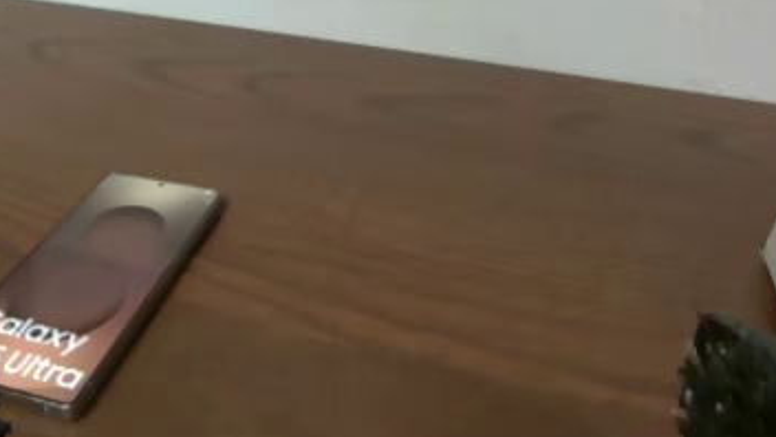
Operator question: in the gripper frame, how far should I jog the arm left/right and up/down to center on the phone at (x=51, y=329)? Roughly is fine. 12 centimetres to the left, 14 centimetres down
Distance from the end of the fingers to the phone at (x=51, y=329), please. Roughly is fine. 26 centimetres
